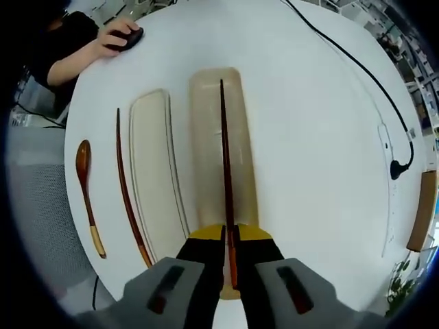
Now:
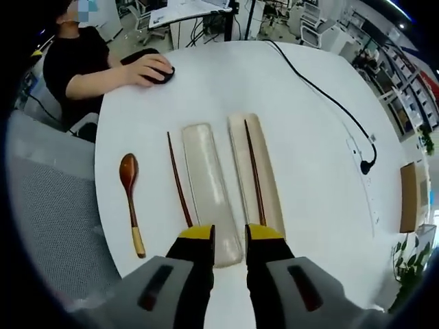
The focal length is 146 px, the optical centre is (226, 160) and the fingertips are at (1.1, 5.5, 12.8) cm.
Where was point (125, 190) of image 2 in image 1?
[80, 185]
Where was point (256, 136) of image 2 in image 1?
[233, 102]
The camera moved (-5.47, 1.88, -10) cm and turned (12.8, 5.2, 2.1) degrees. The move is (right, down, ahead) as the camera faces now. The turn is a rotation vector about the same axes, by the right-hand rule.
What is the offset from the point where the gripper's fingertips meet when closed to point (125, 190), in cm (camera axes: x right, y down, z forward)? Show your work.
Match in image 1: (80, 185)
Lens distortion: too large to triangulate
Depth by eye ≈ 19.9 cm
Right of the camera ≈ -17.3 cm
Down from the camera ≈ 5.1 cm
From the fingertips = (right, down, depth) - fingertips = (-17.3, 5.1, 19.9) - (1.1, 5.5, 12.8) = (-18.4, -0.4, 7.1) cm
If I closed now, would that point be between the fingertips? no
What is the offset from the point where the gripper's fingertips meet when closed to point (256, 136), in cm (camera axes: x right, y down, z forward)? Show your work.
Match in image 1: (233, 102)
Lens distortion: small
Corrected for the turn = (233, 102) rotated by (-12.8, -5.2, -2.1) degrees = (218, 137)
Disparity in x = 218 - 256 = -38 px
Pixels from centre = 218 - 226 = -8 px
Depth = (focal length · move right - pixels from centre · move ahead) / disparity = (146 · (-5.47) - (-8) · (-10)) / (-38) = (-798.62 - 80) / (-38) = -878.62 / (-38) = 23.1 cm
Right of the camera = (x - centre x) · depth / focal length = (256 - 226) · 23.1 / 146 = 4.7 cm
Down from the camera = (y - centre y) · depth / focal length = (136 - 160) · 23.1 / 146 = -3.8 cm
From the fingertips = (right, down, depth) - fingertips = (4.7, -3.8, 23.1) - (1.1, 5.5, 12.8) = (3.6, -9.3, 10.3) cm
If I closed now, would that point be between the fingertips? no
